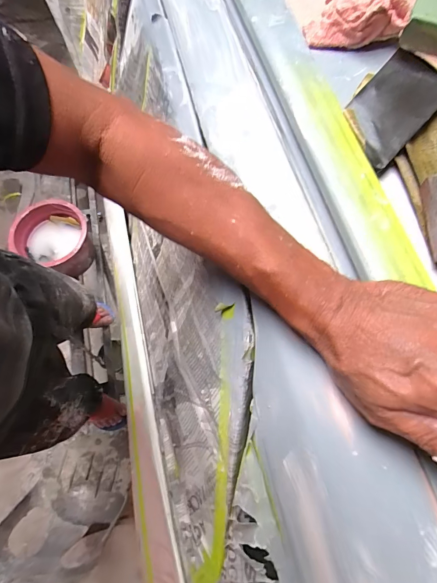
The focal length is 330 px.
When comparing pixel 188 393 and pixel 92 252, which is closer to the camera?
pixel 188 393

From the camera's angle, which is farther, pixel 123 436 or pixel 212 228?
pixel 123 436

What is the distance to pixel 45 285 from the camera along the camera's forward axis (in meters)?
0.638

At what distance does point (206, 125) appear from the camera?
0.384 m

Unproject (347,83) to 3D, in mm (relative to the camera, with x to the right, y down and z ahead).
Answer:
(141, -229, 358)

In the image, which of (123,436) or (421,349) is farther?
(123,436)

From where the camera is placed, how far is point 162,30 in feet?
1.514

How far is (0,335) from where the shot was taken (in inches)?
12.47

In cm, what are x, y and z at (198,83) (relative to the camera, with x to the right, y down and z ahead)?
(-2.4, -25.4, 39.8)

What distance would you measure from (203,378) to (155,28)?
0.503m

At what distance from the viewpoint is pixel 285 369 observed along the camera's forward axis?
0.293 metres

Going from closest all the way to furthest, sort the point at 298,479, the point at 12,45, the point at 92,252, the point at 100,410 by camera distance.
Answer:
the point at 12,45 < the point at 298,479 < the point at 100,410 < the point at 92,252

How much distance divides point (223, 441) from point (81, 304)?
1.937 ft

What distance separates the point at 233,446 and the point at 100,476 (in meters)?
1.414

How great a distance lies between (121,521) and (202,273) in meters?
1.911

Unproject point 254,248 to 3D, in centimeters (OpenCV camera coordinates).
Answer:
(2.7, -3.2, 24.6)

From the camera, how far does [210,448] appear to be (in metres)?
0.384

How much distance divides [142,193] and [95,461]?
1.580 m

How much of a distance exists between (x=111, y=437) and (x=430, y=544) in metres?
1.519

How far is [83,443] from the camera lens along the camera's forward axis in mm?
1520

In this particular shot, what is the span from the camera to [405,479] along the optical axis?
0.241 metres

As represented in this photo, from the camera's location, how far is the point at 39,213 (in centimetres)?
126.2

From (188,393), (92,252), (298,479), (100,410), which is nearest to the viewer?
(298,479)
